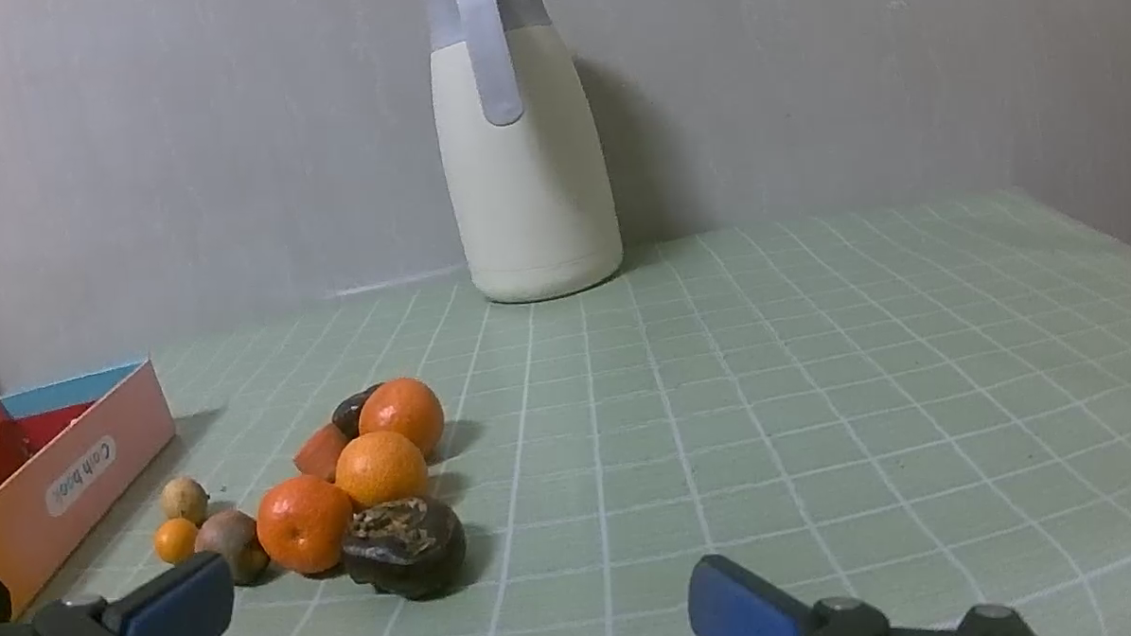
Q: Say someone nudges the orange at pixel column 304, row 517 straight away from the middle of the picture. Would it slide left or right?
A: Left
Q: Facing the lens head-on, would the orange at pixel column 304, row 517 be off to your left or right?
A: Right
